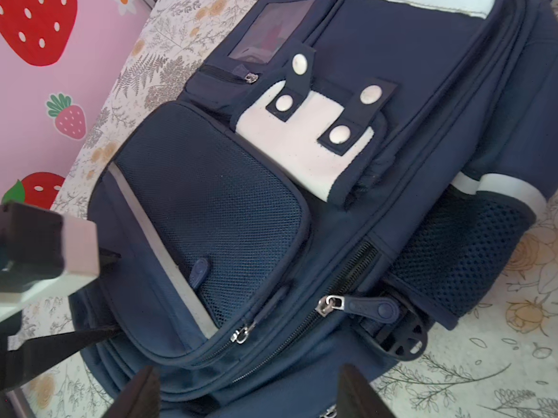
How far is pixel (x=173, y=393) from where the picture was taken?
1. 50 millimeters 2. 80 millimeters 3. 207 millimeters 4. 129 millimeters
3
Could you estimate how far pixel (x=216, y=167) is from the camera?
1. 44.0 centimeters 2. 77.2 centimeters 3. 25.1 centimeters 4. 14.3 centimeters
3
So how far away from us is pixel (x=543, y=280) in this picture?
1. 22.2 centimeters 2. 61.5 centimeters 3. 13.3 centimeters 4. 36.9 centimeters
1
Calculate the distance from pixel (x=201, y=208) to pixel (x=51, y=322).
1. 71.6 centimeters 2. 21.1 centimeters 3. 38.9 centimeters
3
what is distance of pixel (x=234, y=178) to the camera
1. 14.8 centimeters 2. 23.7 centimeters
2
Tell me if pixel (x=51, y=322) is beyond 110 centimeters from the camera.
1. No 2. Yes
1
